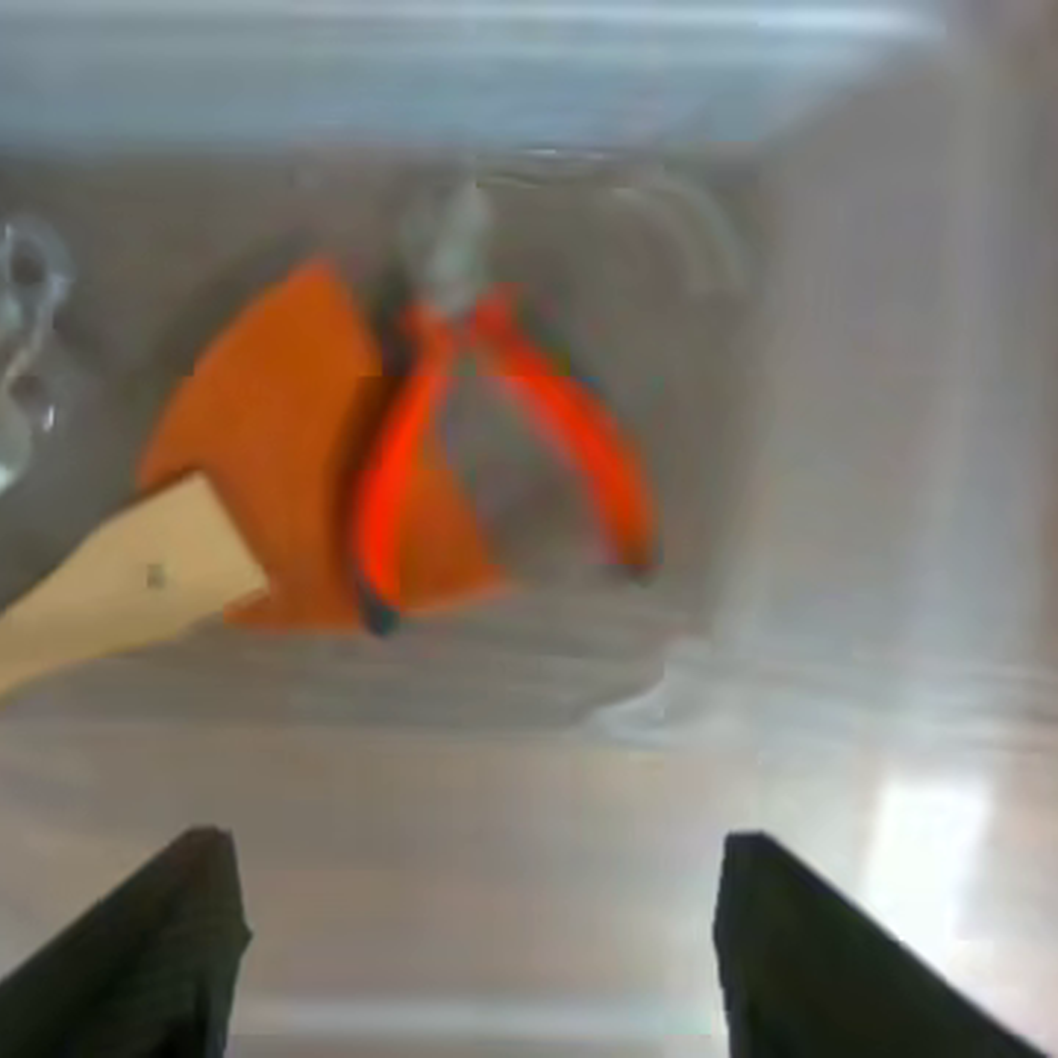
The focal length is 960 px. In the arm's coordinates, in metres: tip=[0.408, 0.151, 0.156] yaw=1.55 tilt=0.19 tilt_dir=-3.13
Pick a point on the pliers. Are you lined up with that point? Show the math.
Pliers: at (465, 318)
Where the gripper would land: (475, 507)
Offset right in the image ≈ -0.003 m
Offset up in the image ≈ 0.050 m
Image right, in the arm's axes = (cos(yaw), sin(yaw)) = (cos(1.55), sin(1.55)) = (0.021, 1.000)
Image up, in the arm's axes = (-sin(yaw), cos(yaw)) = (-1.000, 0.021)
Move = offset right * image right + offset up * image up = -0.003 * (0.021, 1.000) + 0.050 * (-1.000, 0.021) = (-0.050, -0.002) m
New position = tip + move = (0.408, 0.151) + (-0.050, -0.002) = (0.358, 0.149) m
Distance to move = sqrt((-0.050)^2 + (-0.002)^2) = 0.050 m
Lined up (within 0.02 m)? 0.050 >= 0.02, so no
